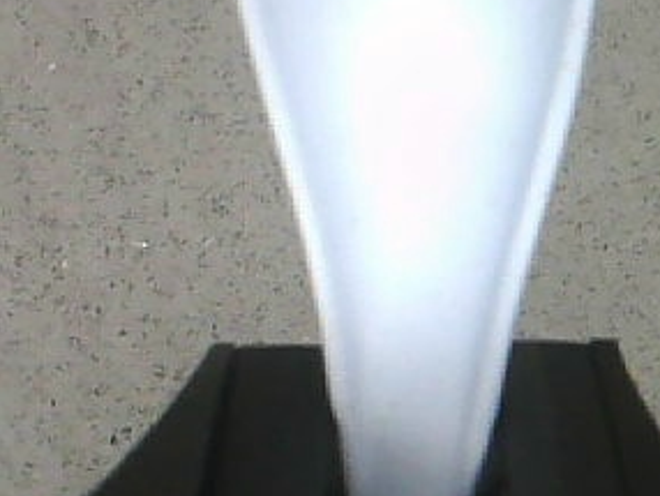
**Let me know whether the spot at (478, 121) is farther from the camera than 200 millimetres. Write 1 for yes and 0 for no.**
0

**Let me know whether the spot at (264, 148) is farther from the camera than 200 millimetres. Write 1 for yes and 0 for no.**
1

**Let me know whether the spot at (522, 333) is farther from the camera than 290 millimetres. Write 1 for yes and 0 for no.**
1

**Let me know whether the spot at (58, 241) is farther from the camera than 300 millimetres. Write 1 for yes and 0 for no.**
1

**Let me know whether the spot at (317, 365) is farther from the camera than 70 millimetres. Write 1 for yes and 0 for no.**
1

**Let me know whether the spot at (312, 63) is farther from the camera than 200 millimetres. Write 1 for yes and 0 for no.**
0

